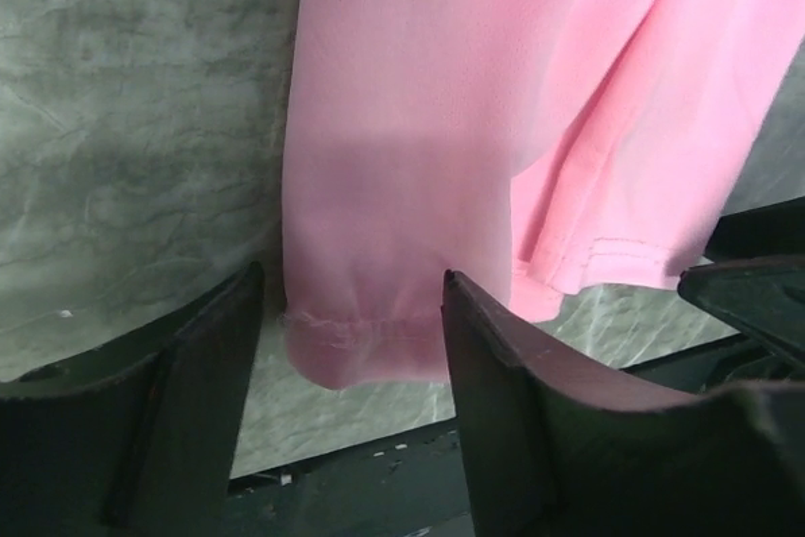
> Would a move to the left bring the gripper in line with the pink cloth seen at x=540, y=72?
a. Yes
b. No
b.
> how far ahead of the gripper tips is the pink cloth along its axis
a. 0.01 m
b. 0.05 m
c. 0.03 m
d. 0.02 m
b.
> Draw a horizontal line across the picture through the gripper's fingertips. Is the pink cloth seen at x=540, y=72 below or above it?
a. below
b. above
b.
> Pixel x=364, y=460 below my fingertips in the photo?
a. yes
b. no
a.
